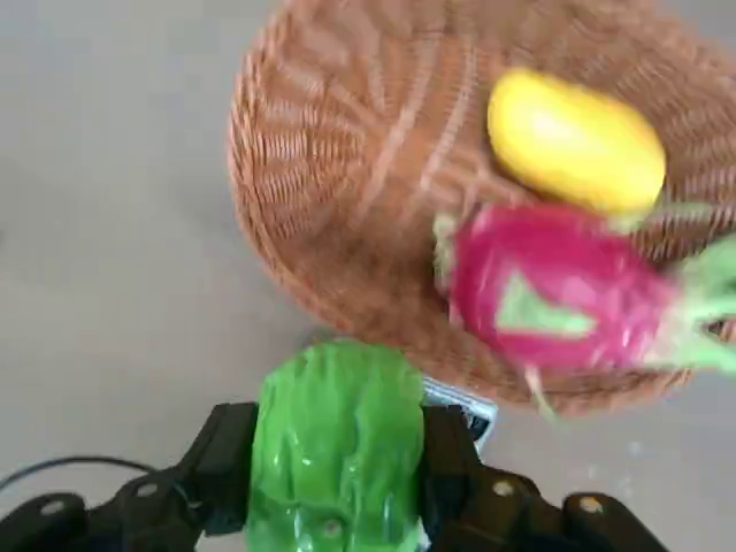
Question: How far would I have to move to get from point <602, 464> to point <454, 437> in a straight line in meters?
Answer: 0.337

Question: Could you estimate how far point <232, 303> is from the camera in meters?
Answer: 0.353

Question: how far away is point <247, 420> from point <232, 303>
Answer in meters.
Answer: 0.241

